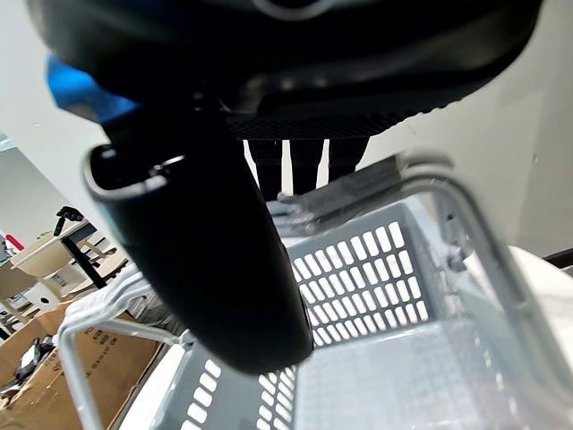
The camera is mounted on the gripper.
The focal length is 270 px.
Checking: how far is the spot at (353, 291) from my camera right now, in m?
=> Roughly 0.34 meters.
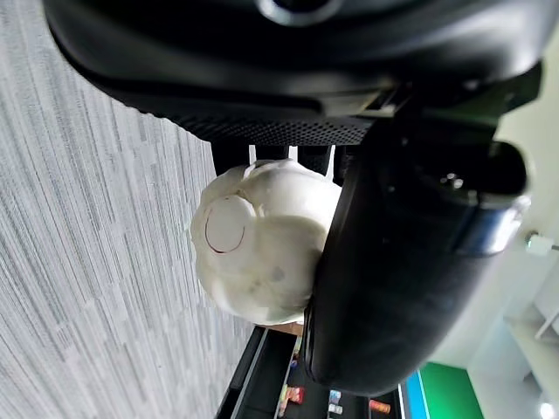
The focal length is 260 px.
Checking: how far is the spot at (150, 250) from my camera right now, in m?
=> Roughly 1.17 meters.
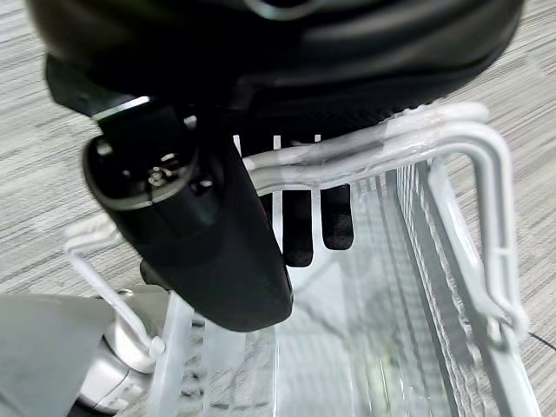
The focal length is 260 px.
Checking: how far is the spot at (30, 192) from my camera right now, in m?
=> Roughly 0.64 meters.
